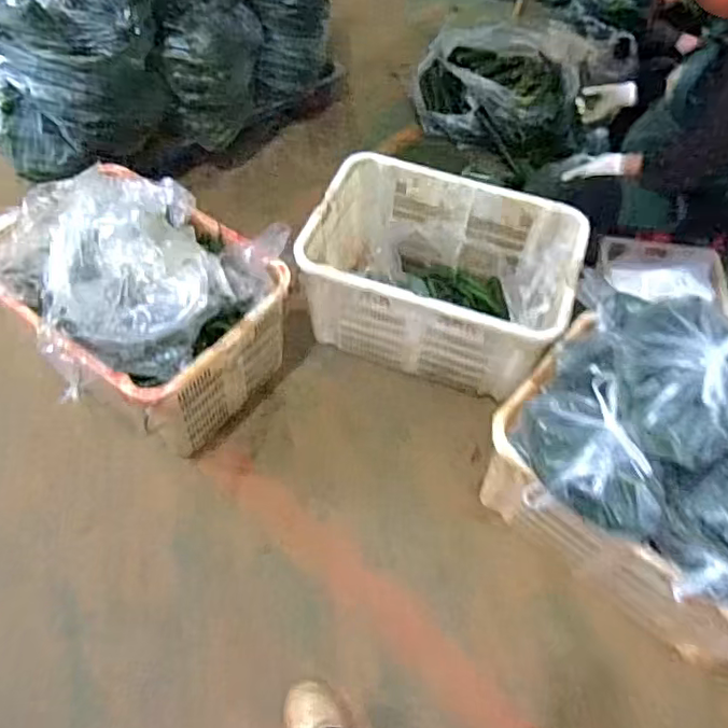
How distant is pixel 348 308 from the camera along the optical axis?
153.8 centimetres

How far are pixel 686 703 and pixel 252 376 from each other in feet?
3.830

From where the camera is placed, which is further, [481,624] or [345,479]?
[345,479]

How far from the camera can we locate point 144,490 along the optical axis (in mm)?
1501

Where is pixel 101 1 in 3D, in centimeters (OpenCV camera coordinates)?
(-63.0, -87.0, 148.7)

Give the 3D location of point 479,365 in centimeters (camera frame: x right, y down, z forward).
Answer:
(28.9, 0.4, 154.6)

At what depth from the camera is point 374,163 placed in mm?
1650

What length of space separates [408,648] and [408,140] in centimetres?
161.0

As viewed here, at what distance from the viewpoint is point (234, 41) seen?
1796 mm

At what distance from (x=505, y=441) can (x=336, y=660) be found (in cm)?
59.1

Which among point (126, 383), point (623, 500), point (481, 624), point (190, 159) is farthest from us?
point (190, 159)

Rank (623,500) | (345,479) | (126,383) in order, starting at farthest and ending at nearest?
1. (345,479)
2. (126,383)
3. (623,500)

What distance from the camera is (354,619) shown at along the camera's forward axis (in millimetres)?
1356

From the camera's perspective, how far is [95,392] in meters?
1.621

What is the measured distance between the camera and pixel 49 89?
160.6cm

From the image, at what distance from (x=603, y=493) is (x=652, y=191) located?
3.025 ft

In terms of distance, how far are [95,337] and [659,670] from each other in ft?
4.334

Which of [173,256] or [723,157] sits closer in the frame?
[173,256]

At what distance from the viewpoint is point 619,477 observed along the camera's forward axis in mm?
1051

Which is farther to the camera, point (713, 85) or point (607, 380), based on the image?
point (713, 85)

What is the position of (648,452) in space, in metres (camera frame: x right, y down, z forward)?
(0.473, 0.147, 1.028)

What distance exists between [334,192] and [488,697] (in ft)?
3.969

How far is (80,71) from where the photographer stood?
1.580 meters
